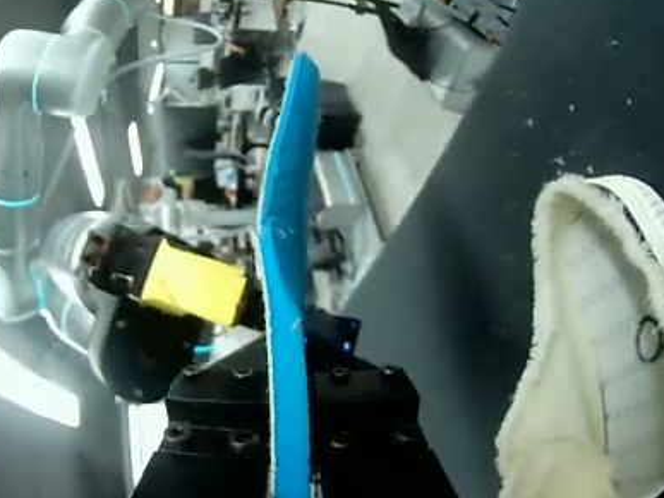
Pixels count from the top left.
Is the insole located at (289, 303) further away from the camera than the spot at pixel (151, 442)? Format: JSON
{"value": false}

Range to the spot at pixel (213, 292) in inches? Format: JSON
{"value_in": 5}

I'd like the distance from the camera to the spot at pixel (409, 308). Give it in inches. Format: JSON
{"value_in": 16}

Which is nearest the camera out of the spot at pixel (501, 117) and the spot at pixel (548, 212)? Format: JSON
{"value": "spot at pixel (548, 212)"}

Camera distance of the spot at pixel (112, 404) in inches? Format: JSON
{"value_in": 191}

